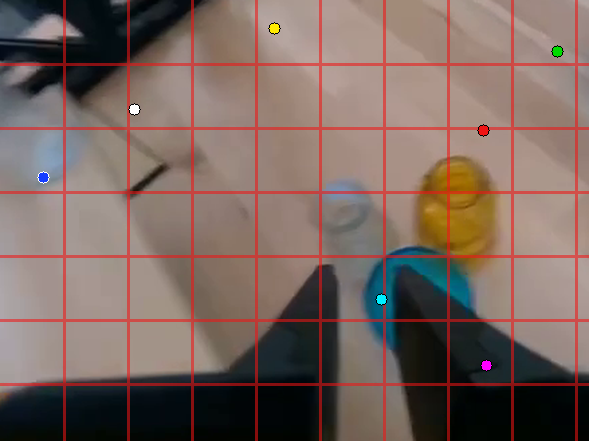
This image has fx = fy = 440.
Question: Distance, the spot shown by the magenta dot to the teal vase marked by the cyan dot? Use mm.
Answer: 222mm.

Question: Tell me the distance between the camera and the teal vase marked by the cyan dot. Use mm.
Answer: 278mm.

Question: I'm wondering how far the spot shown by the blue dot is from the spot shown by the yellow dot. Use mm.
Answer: 313mm.

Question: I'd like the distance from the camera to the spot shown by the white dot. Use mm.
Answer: 545mm.

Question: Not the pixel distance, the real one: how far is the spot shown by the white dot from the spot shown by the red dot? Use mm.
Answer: 402mm.

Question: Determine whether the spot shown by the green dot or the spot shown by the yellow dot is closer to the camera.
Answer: The spot shown by the green dot.

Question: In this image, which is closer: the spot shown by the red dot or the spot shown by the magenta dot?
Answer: The spot shown by the magenta dot.

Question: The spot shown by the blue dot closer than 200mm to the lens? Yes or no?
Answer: No.

